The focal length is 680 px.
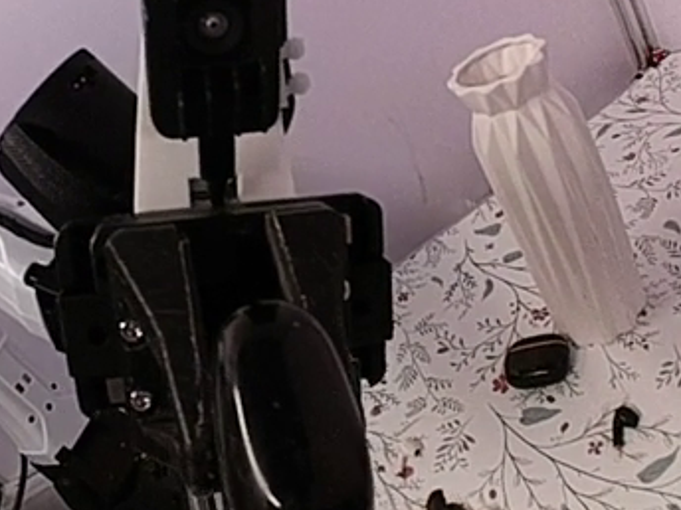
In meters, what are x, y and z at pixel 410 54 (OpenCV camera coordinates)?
(0.081, -0.221, 0.726)

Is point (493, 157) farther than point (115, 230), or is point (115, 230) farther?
point (493, 157)

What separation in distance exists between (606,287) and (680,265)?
0.324ft

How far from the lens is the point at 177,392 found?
0.437 ft

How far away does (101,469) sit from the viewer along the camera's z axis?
52.6 centimetres

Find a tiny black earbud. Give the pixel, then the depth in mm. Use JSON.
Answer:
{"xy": [624, 422], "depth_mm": 442}

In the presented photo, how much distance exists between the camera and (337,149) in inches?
29.12

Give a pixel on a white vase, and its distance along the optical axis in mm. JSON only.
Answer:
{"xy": [551, 202], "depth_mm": 435}

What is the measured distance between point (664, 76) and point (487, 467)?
20.54 inches

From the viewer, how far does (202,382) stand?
132 millimetres

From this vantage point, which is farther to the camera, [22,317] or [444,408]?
[444,408]

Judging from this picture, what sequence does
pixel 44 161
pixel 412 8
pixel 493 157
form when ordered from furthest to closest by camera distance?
pixel 412 8 > pixel 493 157 > pixel 44 161

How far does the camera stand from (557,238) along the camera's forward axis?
451 millimetres

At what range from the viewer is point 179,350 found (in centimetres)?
14.1

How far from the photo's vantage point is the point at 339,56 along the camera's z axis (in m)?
0.701

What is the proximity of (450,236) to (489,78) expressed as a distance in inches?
11.95

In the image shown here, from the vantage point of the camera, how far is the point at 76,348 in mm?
190

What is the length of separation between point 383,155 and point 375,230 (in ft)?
1.828

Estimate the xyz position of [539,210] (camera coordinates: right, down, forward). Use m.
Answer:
(0.134, -0.028, 0.441)
